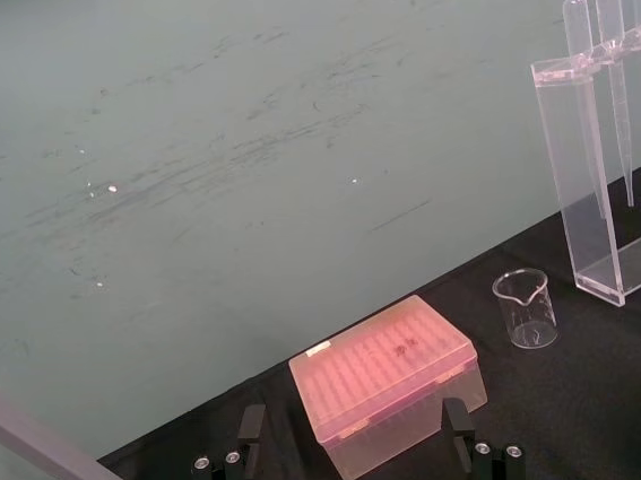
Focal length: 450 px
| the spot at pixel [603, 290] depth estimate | 32.7 centimeters |
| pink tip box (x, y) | [383, 375] |
